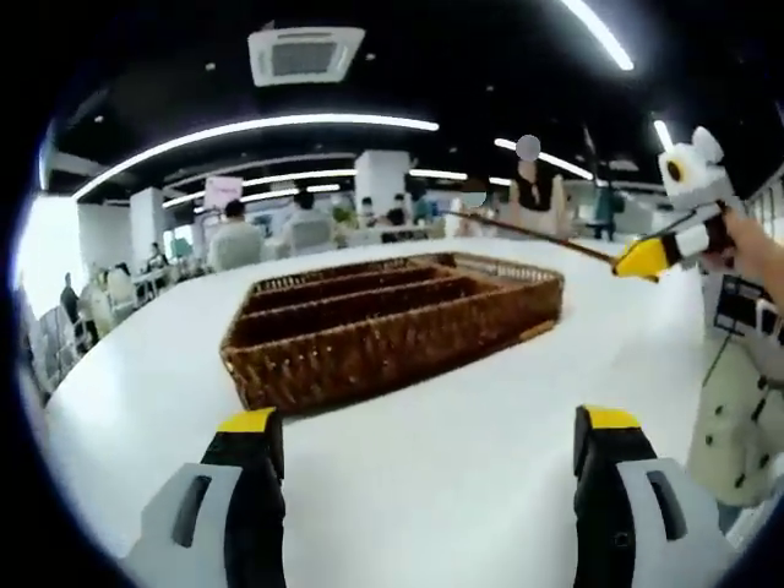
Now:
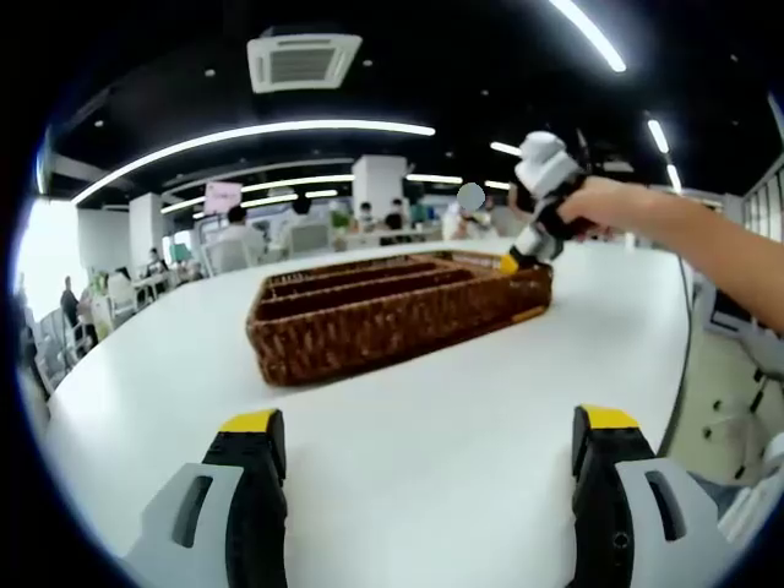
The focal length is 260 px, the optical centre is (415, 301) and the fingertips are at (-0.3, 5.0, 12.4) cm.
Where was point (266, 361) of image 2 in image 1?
[244, 390]
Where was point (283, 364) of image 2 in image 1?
[262, 394]
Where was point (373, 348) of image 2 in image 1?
[362, 376]
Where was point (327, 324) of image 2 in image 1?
[307, 351]
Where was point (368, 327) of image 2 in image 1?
[355, 354]
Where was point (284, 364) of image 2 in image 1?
[264, 394]
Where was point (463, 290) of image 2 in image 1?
[465, 308]
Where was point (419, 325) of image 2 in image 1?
[415, 349]
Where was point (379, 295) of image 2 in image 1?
[366, 316]
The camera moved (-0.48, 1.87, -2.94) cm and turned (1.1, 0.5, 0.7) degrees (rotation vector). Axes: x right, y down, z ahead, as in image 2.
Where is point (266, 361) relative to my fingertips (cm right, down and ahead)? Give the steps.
In image 1: (244, 390)
Lens distortion: too large to triangulate
Estimated depth: about 16.6 cm
Right of the camera: about -11.1 cm
Down from the camera: about 4.5 cm
From the fingertips = (right, down, depth) - fingertips = (-11.1, 4.5, 16.6) - (-0.3, 5.0, 12.4) = (-10.8, -0.5, 4.2) cm
Between the fingers? no
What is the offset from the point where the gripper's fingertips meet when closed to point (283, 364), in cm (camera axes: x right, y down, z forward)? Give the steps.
In image 1: (262, 394)
Lens distortion: too large to triangulate
Estimated depth: about 16.9 cm
Right of the camera: about -9.7 cm
Down from the camera: about 4.7 cm
From the fingertips = (right, down, depth) - fingertips = (-9.7, 4.7, 16.9) - (-0.3, 5.0, 12.4) = (-9.4, -0.3, 4.5) cm
Between the fingers? no
